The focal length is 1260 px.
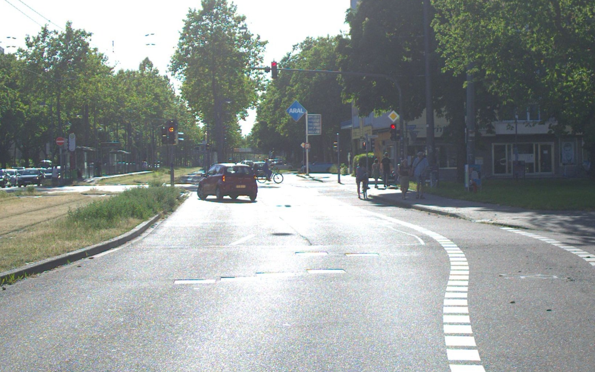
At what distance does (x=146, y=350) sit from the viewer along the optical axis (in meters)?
10.2

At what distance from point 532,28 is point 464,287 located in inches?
882

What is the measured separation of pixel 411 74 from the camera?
6040cm

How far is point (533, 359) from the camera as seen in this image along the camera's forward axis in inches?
391

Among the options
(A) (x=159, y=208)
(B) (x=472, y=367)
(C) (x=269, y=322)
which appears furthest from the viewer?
(A) (x=159, y=208)

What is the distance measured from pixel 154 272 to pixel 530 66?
2322 cm

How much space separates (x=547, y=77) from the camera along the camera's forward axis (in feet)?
122

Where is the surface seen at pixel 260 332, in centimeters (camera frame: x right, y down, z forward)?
(-34, 132, 1138)

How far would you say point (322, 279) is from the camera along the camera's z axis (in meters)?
16.4

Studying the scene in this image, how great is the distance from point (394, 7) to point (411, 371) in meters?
52.7

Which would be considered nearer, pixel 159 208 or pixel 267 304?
pixel 267 304

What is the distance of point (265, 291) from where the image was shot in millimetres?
14725

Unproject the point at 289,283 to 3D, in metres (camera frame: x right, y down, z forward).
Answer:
(-0.09, 1.22, 15.88)

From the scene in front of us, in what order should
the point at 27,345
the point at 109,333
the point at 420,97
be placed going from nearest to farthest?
the point at 27,345 < the point at 109,333 < the point at 420,97

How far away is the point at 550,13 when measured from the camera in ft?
102

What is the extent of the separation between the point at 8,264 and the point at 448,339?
28.4ft

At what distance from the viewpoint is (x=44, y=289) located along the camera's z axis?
50.1 ft

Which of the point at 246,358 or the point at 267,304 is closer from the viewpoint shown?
the point at 246,358

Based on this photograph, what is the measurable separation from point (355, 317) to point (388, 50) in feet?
159

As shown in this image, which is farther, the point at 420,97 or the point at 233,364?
the point at 420,97

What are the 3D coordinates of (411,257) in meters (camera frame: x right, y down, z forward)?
(1.77, 1.11, 19.52)

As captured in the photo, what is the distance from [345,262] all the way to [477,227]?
1039cm

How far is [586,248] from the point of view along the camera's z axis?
2170cm
